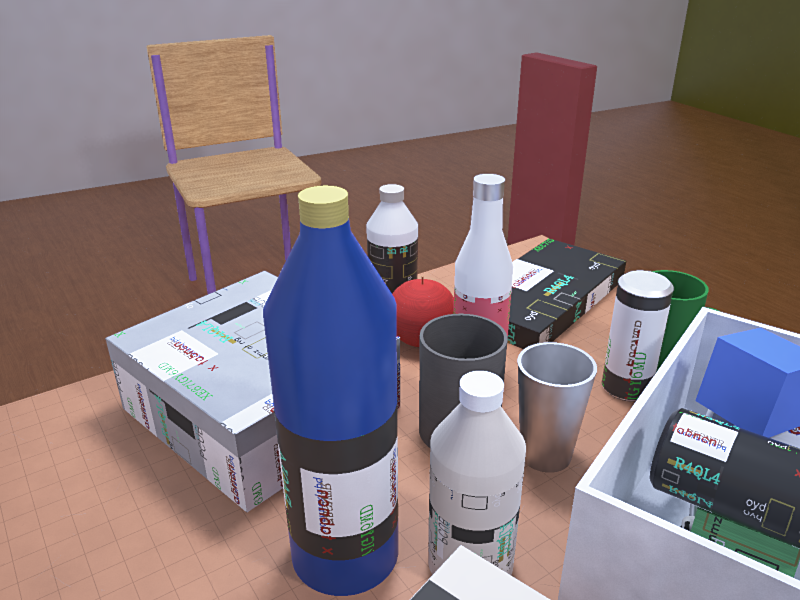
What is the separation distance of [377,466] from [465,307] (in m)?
0.272

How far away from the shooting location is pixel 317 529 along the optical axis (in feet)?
1.668

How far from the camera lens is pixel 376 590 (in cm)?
54.5

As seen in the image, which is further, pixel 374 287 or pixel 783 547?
pixel 783 547

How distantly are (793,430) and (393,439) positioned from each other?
0.351 meters

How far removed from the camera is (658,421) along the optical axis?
2.066 feet

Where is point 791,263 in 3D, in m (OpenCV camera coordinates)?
(1.542, -0.144, 2.764)

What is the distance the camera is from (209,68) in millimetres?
2364

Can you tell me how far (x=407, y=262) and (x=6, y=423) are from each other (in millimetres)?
479

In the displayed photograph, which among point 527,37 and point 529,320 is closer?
point 529,320

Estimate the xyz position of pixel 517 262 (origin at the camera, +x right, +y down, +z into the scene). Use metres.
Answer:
(0.162, -0.052, 0.970)

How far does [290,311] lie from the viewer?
432 mm

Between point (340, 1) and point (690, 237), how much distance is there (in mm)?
2144

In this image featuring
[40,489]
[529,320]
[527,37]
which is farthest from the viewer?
[527,37]

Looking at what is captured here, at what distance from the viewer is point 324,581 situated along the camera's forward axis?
0.535 metres

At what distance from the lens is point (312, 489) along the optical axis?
0.490 meters

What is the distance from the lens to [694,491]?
506 mm

